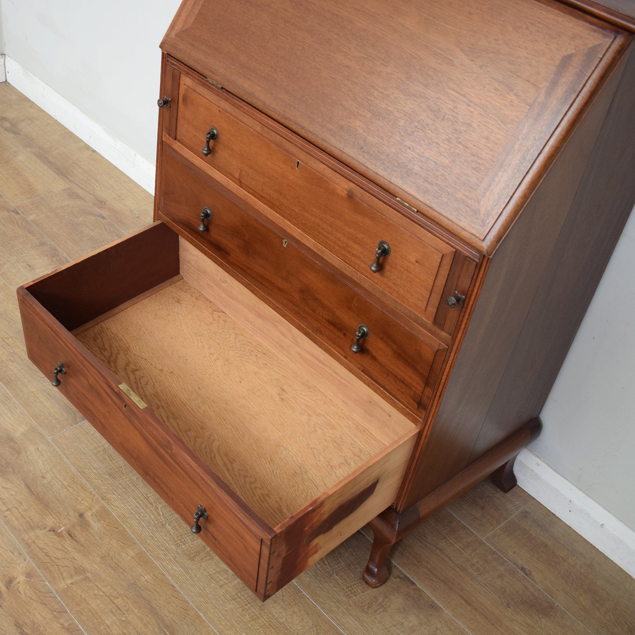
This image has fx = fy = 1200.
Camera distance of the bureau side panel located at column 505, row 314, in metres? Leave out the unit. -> 1.86
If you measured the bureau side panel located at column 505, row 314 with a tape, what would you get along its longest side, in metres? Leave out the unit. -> 0.77
